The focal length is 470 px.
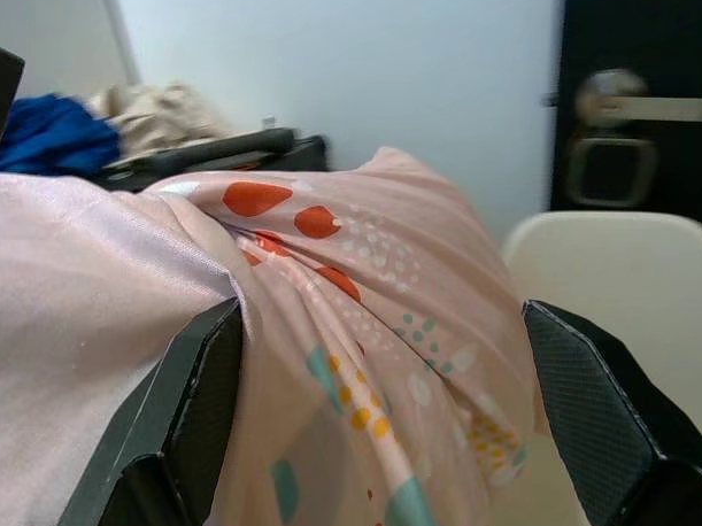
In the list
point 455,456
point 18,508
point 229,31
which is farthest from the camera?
point 229,31

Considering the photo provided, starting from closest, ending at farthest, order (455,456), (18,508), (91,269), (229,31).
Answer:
(18,508), (91,269), (455,456), (229,31)

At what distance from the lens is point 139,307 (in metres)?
0.10

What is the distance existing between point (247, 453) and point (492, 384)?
143 mm

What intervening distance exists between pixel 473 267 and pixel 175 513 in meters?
0.19

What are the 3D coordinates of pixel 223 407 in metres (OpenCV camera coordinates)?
(-0.025, 0.028, 0.090)

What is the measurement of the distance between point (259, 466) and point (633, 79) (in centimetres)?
59.9

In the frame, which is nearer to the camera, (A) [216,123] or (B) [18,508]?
(B) [18,508]

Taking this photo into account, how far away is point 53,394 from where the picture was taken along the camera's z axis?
0.304 feet

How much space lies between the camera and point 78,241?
112 millimetres

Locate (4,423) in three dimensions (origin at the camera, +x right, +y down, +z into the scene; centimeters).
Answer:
(-6.7, 3.1, 9.0)

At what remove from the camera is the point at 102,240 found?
4.42 inches

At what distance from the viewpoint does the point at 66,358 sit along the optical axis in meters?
0.10

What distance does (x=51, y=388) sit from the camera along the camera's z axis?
3.66 inches

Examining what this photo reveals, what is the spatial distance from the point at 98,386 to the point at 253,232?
0.10 meters

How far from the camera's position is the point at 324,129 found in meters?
0.81

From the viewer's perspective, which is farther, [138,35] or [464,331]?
[138,35]

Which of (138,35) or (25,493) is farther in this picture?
(138,35)

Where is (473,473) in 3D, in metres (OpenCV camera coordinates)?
(0.047, 0.081, 0.180)

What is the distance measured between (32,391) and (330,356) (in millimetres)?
78

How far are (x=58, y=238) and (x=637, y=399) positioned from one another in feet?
0.41

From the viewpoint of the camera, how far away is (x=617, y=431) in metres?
0.08

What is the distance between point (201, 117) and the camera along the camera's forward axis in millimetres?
856
